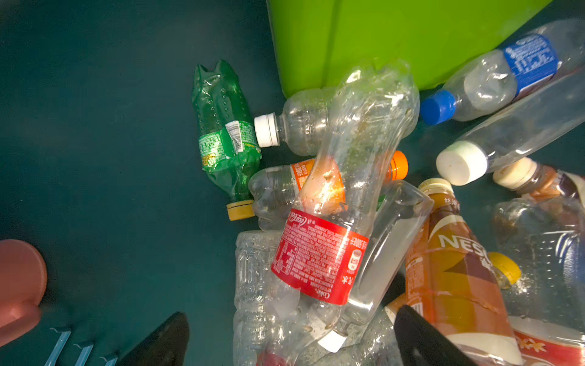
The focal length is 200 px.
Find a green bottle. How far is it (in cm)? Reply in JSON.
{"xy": [228, 144], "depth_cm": 21.9}
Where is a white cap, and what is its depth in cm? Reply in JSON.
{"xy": [462, 162], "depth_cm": 19.7}
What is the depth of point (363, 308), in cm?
17.3
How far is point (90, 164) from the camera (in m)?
0.26
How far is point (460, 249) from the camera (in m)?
0.15
